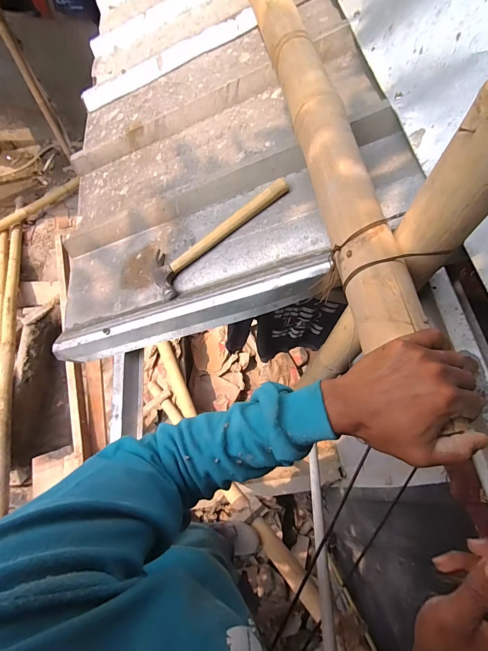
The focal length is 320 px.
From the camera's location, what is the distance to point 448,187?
0.292 m

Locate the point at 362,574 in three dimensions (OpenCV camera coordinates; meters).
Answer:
(0.796, 1.676, 2.160)

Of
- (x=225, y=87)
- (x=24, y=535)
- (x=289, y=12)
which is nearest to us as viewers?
(x=24, y=535)

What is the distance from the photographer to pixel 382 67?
53.6 centimetres

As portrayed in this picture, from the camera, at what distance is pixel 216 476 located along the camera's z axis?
1.038 feet

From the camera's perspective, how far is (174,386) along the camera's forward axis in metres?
2.166

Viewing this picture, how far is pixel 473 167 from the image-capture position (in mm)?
268

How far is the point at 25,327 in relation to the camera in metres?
2.194

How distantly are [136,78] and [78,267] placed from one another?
21.77 inches

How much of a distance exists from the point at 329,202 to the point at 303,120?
0.146m

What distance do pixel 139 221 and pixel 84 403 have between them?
5.391 ft

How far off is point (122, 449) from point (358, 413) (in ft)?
0.788

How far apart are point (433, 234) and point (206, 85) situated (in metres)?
0.707

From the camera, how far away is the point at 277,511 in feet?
8.372

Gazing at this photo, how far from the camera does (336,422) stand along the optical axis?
0.958 ft

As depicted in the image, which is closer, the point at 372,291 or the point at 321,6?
the point at 372,291

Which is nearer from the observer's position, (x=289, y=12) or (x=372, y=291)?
(x=372, y=291)

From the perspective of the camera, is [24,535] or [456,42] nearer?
[24,535]

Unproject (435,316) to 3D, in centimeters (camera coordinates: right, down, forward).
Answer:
(25.0, -1.2, 41.9)

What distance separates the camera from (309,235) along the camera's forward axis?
52.8cm

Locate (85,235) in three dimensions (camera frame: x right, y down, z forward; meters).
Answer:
(-0.356, -0.202, 0.720)

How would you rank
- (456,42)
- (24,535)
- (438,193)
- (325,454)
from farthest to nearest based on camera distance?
(325,454) > (456,42) > (438,193) > (24,535)

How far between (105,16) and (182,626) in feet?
4.983
